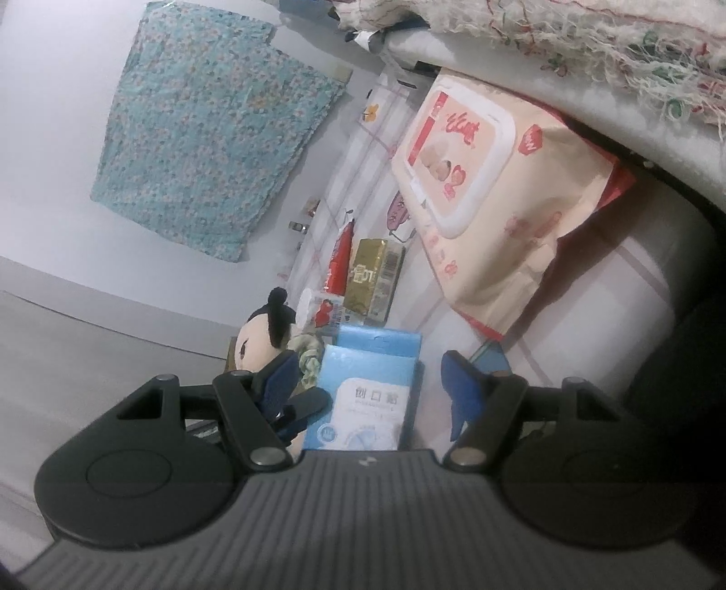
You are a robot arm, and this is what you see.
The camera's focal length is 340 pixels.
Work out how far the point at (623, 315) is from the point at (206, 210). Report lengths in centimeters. ~201.8 centimeters
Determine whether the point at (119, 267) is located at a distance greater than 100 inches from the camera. no
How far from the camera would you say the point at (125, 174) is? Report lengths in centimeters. That's 153.2 centimeters.
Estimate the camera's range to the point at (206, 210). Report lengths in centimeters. Approximately 177.0 centimeters.
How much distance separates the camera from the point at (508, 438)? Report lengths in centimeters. 6.5 centimeters from the camera.
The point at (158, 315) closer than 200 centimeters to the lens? yes
